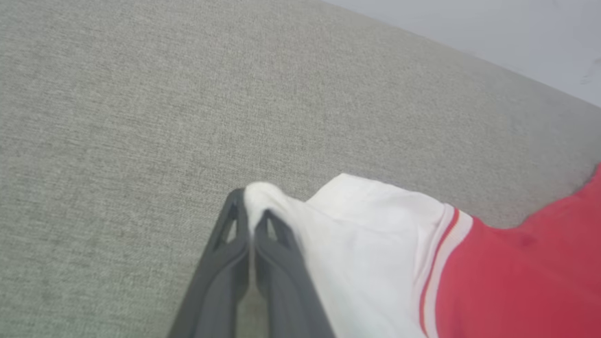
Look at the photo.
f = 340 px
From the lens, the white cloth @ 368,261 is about 16.2 cm away.
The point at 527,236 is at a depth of 22.2 cm.
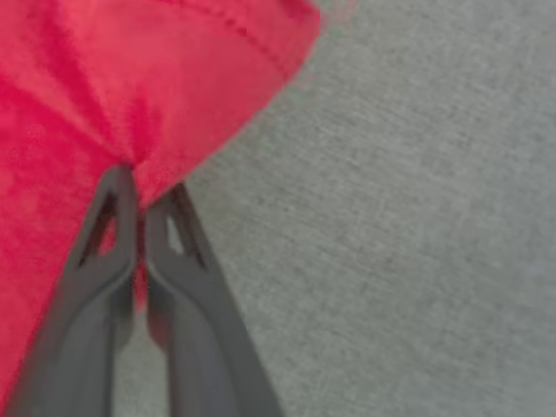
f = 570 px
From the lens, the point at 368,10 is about 18.1 cm away.
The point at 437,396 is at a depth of 18.8 cm.
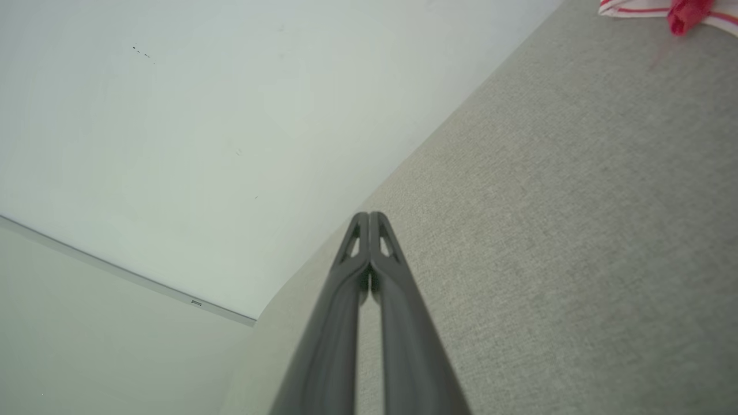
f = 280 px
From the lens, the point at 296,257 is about 89.3 cm away.
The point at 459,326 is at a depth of 19.8 cm.
